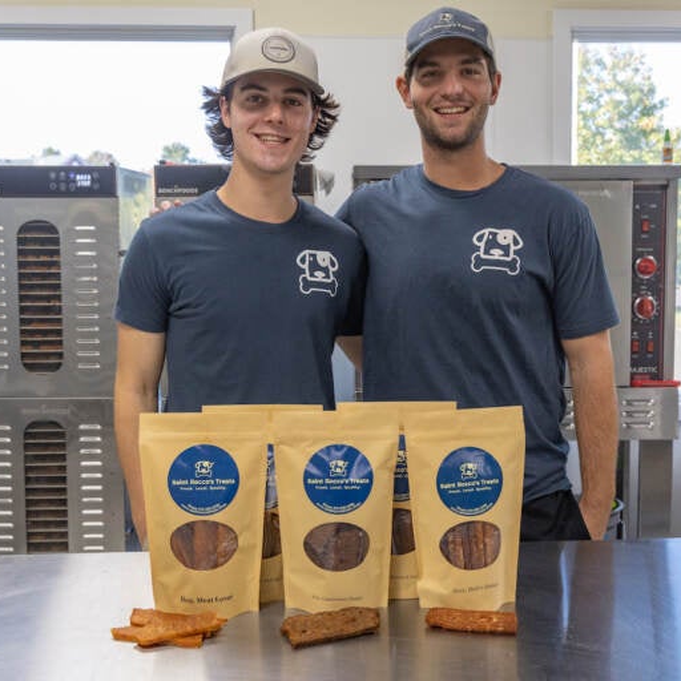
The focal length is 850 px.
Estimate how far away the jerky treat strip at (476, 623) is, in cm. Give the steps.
Opposite edges: (424, 619), (518, 623)
Actual span ≈ 11.7 cm
Span in pixels = sqrt((518 - 424)^2 + (623 - 619)^2) = 94 px
Depth = focal length * actual span / span in pixels = 850 * 11.7 / 94 = 105.8 cm
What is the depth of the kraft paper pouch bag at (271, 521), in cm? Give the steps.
Opposite edges: (219, 405), (280, 601)
Actual span ≈ 27.8 cm
Span in pixels = sqrt((280 - 219)^2 + (601 - 405)^2) = 205 px
Depth = focal length * actual span / span in pixels = 850 * 27.8 / 205 = 115.3 cm
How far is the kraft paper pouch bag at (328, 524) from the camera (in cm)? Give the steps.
Opposite edges: (335, 410), (339, 609)
Actual span ≈ 25.7 cm
Span in pixels = sqrt((339 - 335)^2 + (609 - 410)^2) = 199 px
Depth = focal length * actual span / span in pixels = 850 * 25.7 / 199 = 109.8 cm
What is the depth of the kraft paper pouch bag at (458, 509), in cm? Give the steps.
Opposite edges: (463, 409), (474, 611)
Actual span ≈ 26.5 cm
Span in pixels = sqrt((474 - 463)^2 + (611 - 409)^2) = 202 px
Depth = focal length * actual span / span in pixels = 850 * 26.5 / 202 = 111.5 cm
